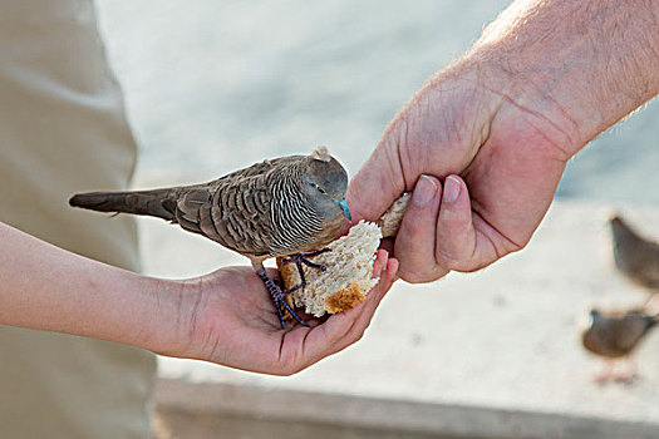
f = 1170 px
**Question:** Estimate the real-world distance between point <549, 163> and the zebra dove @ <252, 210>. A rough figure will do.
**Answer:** 24 cm

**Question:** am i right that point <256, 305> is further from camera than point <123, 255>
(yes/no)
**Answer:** no

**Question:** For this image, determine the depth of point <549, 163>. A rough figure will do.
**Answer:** 92 cm

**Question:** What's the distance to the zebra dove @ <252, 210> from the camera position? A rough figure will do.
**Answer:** 85 cm

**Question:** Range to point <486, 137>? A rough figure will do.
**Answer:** 93 cm

